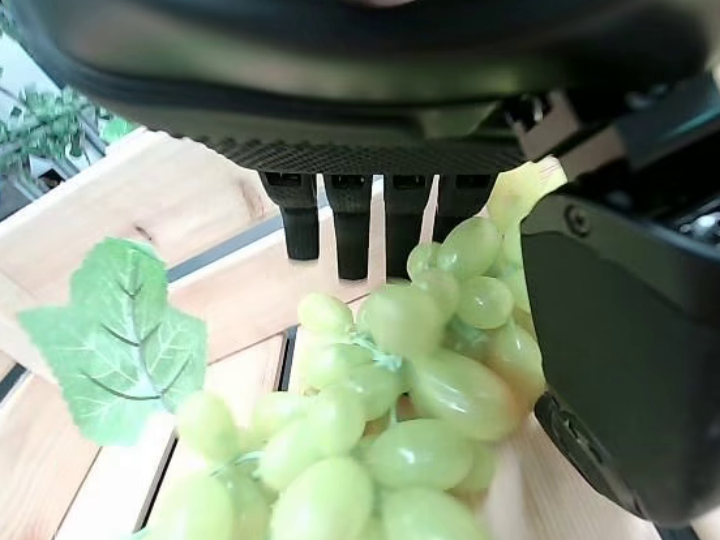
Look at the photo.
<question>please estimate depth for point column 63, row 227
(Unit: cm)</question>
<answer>23.9 centimetres</answer>
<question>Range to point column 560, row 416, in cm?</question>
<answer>9.5 centimetres</answer>
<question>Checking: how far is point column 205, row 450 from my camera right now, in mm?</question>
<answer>123 millimetres</answer>
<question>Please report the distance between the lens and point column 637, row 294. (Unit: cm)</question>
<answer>6.0 centimetres</answer>
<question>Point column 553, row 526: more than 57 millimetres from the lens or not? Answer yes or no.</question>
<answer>yes</answer>
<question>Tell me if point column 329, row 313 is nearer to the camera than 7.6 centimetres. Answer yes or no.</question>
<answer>no</answer>
